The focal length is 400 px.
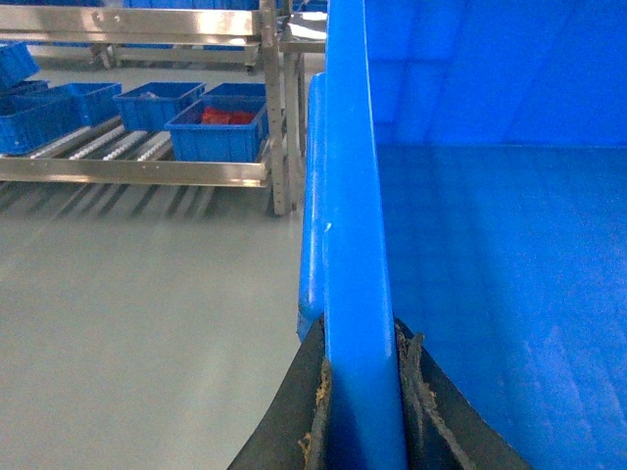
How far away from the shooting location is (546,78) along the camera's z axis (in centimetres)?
27.3

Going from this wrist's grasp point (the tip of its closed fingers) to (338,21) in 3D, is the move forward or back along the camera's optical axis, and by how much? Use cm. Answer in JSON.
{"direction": "forward", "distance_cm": 5.2}

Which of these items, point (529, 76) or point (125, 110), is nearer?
point (529, 76)

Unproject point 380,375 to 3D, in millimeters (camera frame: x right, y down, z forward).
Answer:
(11, 26, 78)

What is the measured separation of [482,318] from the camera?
0.249 metres

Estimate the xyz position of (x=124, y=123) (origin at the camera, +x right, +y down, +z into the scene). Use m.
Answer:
(-0.946, -0.577, 1.878)

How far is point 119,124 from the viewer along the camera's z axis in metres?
1.946

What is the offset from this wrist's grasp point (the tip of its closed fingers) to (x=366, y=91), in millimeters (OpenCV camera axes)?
(5, -72, 28)

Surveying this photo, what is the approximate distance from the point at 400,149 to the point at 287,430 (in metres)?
0.289

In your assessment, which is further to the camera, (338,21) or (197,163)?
(197,163)

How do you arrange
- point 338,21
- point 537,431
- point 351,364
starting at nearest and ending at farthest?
point 351,364 → point 338,21 → point 537,431

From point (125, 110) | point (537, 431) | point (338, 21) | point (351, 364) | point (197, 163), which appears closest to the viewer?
point (351, 364)

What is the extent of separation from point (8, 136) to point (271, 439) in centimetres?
197.7

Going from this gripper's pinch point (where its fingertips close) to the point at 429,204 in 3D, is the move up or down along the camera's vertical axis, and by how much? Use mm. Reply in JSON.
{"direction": "up", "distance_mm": 53}

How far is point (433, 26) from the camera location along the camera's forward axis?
0.769 ft

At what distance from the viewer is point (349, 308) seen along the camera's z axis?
0.087 m

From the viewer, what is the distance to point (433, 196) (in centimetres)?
29.8

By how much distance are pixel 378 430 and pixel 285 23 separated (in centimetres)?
177.8

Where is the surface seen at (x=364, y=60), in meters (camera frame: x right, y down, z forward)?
(0.015, -0.065, 0.139)

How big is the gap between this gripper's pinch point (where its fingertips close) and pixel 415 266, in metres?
0.176

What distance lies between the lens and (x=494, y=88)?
0.923 feet

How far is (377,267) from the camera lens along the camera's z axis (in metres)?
0.093

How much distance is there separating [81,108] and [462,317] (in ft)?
7.124

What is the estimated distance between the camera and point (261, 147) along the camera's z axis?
157.9cm

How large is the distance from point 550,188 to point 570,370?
5.53 inches

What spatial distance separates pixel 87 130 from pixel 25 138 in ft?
0.972

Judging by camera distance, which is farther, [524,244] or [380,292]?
[524,244]
